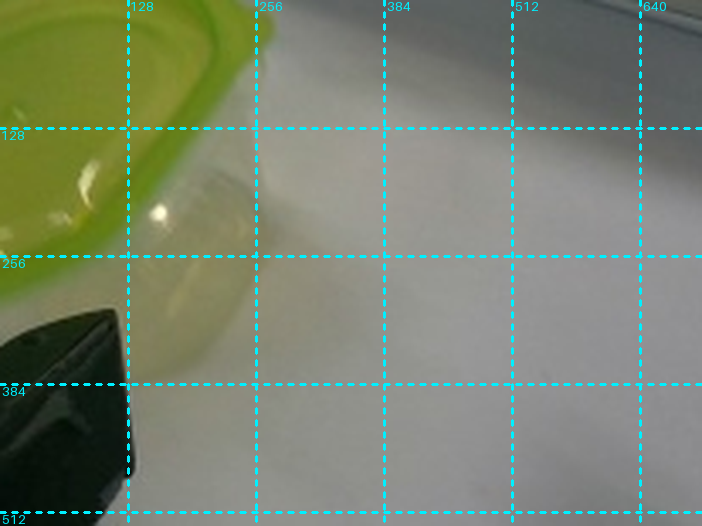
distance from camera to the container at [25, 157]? roughly 16.7 cm
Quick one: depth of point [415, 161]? roughly 20.4 cm
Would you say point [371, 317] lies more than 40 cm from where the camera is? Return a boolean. false
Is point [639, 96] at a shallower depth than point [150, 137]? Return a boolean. false
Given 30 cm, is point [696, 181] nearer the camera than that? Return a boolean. true
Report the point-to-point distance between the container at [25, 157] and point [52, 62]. roughly 2.9 cm
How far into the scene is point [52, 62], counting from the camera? roughly 18.2 cm
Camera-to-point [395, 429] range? roughly 16.1 cm
